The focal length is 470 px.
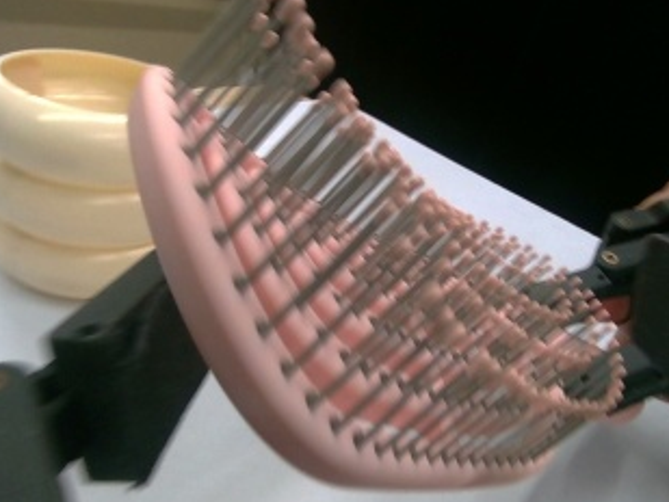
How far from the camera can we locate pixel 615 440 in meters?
0.254

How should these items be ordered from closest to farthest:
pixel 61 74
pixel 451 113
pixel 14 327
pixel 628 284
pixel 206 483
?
pixel 628 284 → pixel 206 483 → pixel 14 327 → pixel 61 74 → pixel 451 113

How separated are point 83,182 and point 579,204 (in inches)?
45.25

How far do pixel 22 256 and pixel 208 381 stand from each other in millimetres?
104

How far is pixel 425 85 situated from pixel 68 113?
3.949 feet

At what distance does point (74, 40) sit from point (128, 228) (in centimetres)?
151.4

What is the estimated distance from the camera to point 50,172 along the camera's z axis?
0.672ft

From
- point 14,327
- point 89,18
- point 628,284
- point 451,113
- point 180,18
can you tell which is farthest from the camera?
point 180,18

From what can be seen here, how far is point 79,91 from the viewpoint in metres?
0.261

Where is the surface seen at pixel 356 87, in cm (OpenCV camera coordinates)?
(6.8, -49.6, 142.2)

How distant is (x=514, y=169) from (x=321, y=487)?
113.8 cm

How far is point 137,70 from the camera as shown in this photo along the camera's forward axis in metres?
0.265

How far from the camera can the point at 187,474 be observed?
7.49 inches

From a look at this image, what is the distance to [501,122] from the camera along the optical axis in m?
1.168

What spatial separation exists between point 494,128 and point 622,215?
1.099 m

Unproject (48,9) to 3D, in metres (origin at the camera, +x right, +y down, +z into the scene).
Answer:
(-0.783, -0.666, 1.364)

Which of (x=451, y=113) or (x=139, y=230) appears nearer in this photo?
(x=139, y=230)

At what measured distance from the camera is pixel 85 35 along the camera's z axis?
1462mm

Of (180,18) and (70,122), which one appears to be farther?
(180,18)

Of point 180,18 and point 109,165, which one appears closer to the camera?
point 109,165

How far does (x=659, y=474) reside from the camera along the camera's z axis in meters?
0.241

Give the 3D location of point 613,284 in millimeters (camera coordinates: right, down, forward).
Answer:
(103, 12, 164)

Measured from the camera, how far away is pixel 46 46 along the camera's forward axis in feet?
4.617
